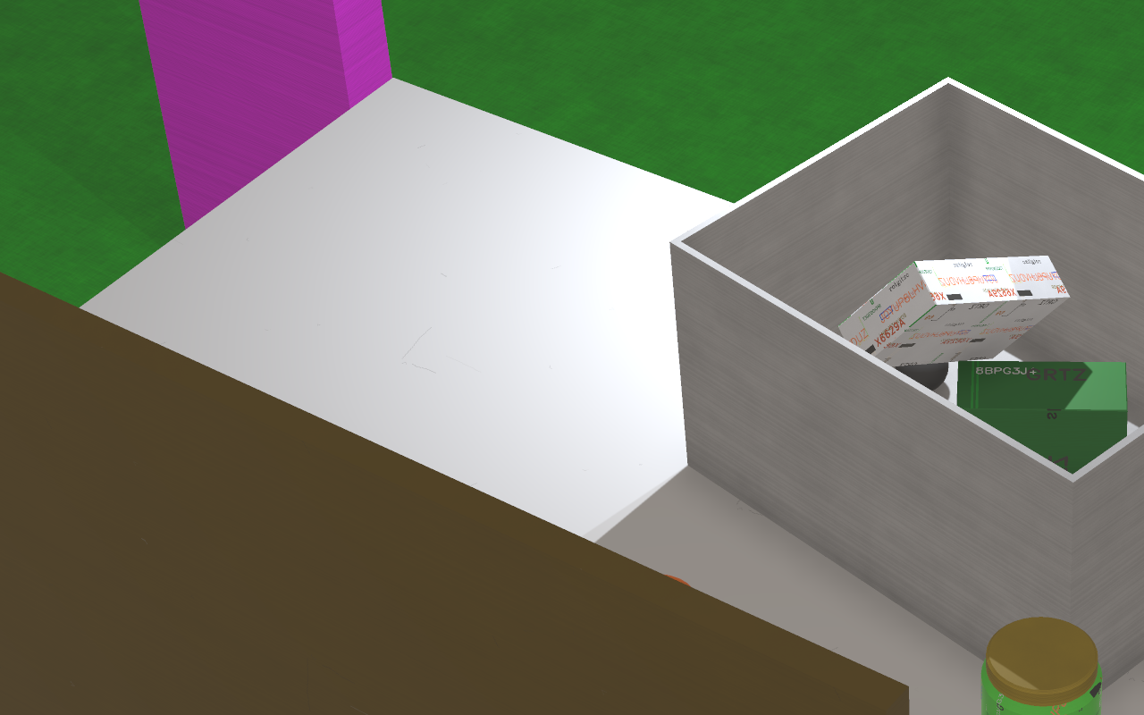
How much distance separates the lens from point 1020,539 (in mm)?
2083

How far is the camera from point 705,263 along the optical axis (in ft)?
7.321

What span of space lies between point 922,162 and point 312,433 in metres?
0.894

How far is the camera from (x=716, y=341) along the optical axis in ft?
7.453

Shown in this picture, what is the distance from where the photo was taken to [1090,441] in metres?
2.294

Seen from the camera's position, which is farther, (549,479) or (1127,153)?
(1127,153)

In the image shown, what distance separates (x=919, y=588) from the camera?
2.213 metres

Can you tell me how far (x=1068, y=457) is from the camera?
230.6 centimetres

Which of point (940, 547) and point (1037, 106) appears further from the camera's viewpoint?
point (1037, 106)

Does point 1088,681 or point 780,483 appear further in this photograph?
point 780,483

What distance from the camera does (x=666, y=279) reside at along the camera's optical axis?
8.489 ft

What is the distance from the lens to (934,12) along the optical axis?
4.215 metres

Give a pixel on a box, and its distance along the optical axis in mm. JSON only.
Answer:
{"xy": [1049, 405], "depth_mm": 2283}

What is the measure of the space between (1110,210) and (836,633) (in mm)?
393

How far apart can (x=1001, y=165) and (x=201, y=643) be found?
0.849 m

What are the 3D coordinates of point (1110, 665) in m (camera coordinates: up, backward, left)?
(-0.220, -2.149, -0.384)

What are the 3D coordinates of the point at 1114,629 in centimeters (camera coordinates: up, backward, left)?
(-19.2, -213.1, -38.4)

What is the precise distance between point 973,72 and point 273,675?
245.4cm
